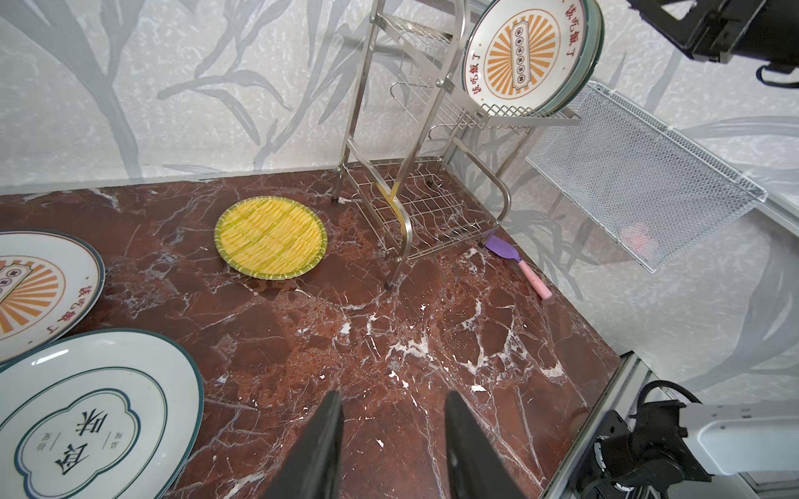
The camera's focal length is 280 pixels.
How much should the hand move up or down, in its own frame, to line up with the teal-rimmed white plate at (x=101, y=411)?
Down 18.9 cm.
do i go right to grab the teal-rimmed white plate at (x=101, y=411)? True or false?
False.
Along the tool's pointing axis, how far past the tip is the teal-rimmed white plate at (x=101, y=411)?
13.4 cm.
